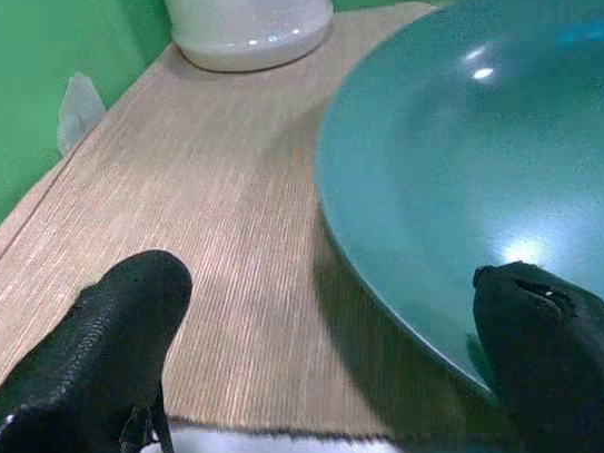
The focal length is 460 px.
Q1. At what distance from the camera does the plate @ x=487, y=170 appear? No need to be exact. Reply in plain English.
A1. The depth is 165 millimeters.

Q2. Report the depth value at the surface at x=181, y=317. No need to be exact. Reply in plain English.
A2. The surface at x=181, y=317 sits about 104 millimeters away.

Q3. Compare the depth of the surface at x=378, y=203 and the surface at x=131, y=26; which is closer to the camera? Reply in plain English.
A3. That's the surface at x=378, y=203.

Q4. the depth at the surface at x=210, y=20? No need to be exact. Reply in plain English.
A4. Approximately 257 millimeters.

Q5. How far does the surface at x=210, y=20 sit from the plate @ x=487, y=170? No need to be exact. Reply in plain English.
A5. Estimated: 178 millimeters.

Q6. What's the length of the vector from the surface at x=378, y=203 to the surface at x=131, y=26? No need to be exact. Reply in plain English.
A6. 206 millimeters

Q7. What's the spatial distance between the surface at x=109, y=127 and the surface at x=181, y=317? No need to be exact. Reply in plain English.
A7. Close to 159 millimeters.

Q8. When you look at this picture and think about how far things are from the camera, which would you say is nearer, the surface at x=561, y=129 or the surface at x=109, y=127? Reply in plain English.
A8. The closer one is the surface at x=561, y=129.

